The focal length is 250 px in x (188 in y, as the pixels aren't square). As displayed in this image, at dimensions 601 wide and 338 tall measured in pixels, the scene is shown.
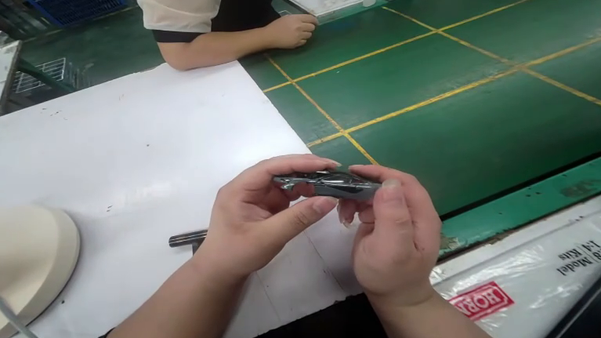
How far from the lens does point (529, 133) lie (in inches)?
14.59

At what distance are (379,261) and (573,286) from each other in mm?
234

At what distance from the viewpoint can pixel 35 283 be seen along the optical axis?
28.2 centimetres

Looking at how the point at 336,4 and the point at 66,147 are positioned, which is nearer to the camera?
the point at 66,147

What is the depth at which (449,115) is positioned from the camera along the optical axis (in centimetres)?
39.8

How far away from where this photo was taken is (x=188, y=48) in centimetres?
44.7

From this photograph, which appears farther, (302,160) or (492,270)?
(492,270)

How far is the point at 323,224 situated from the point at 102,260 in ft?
1.00

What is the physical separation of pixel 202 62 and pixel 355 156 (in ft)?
1.32

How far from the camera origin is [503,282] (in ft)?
0.94

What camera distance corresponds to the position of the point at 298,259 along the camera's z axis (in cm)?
30.4

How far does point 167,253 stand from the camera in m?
0.33

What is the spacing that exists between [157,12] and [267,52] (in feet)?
0.76

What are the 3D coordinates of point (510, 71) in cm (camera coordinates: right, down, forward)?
(36.5, -22.7, 44.1)

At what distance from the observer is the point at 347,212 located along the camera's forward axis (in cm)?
25.4

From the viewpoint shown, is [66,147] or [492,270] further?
[66,147]

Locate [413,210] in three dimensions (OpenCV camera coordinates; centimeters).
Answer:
(8.9, 4.3, 20.8)

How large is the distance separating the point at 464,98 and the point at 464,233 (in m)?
0.28

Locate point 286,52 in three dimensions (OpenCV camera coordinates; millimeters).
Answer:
(-33, -354, 534)

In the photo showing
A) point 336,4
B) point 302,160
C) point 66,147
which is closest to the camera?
point 302,160

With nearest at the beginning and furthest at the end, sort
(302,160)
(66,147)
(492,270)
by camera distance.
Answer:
(302,160), (492,270), (66,147)

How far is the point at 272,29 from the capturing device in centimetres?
47.5

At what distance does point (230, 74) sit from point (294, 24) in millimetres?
192
